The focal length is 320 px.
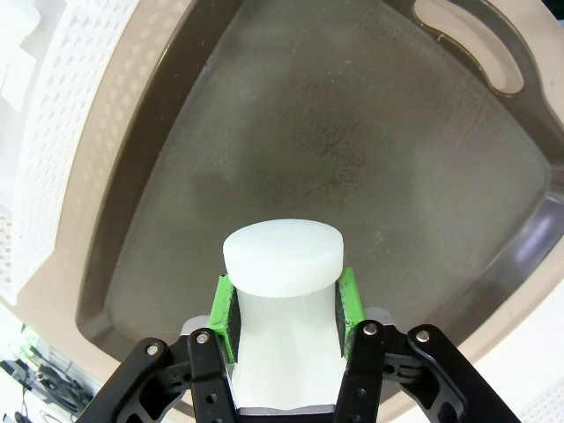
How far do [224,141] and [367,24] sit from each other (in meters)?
0.115

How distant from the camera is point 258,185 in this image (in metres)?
0.208

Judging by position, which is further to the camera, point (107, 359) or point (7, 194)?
point (107, 359)

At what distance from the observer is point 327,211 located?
8.29 inches

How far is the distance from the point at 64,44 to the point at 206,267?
18.3cm

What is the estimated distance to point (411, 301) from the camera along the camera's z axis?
236mm

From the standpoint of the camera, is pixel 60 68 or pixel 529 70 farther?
pixel 529 70

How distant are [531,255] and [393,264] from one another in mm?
113

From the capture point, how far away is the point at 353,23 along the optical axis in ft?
0.521

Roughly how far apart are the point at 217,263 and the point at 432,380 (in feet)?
0.597

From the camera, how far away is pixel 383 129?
184mm

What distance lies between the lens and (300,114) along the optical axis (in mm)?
186

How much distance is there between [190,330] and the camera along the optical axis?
0.381 ft

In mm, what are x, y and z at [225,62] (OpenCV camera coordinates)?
(-35, -95, 176)

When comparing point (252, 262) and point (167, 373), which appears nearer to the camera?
point (167, 373)

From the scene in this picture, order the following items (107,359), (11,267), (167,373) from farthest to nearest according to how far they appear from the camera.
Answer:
(107,359)
(11,267)
(167,373)

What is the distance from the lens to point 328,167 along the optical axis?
198mm

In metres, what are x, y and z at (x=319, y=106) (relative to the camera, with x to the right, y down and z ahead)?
(0.022, -0.068, 0.182)

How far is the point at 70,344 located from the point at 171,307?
0.200 metres

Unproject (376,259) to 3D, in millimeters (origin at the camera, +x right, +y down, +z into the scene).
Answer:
(67, 29, 222)

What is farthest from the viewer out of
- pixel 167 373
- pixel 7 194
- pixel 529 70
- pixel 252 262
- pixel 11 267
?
pixel 7 194

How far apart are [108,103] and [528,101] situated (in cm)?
28.7

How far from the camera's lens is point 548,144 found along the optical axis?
0.521ft
